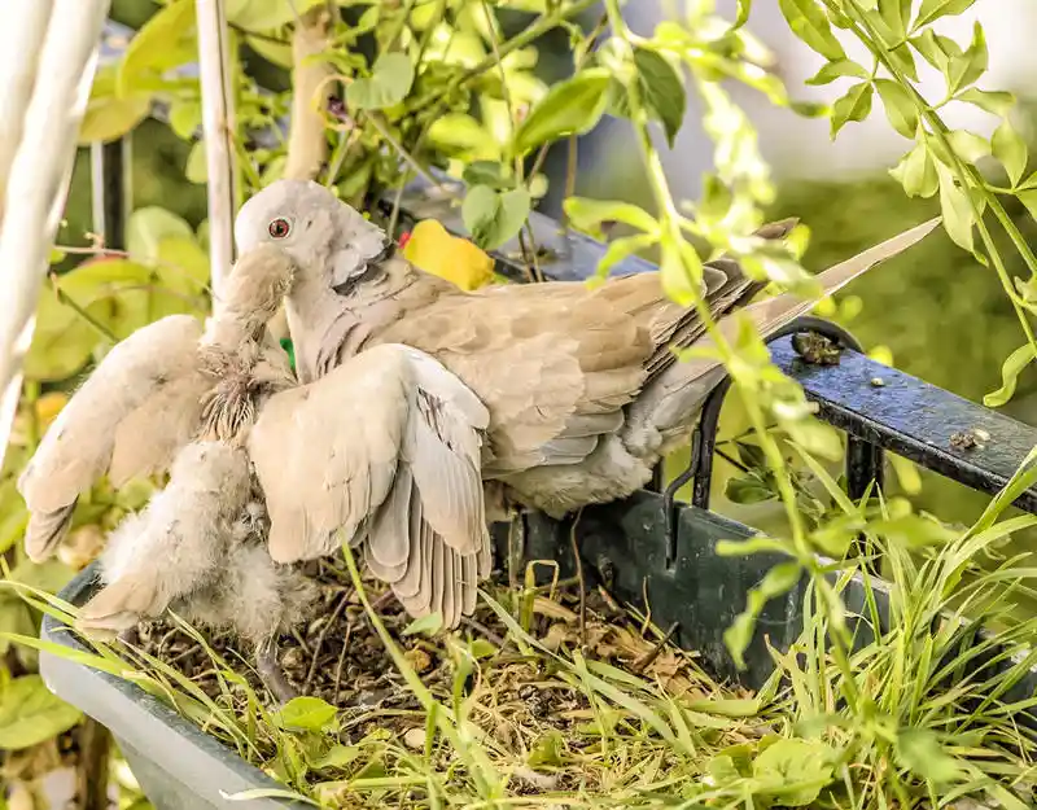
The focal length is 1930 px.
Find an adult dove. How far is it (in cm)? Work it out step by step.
Location: (525, 341)
Edges: (240, 248), (712, 388)
Apparent size = √((712 − 240)² + (388 − 248)²) = 492 px
Actual size ≈ 19.0 cm
Depth = focal length × actual size / apparent size = 1930 × 19.0 / 492 = 74.5 cm
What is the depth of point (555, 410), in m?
0.728
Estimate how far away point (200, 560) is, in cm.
68.4
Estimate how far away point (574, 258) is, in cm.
88.6
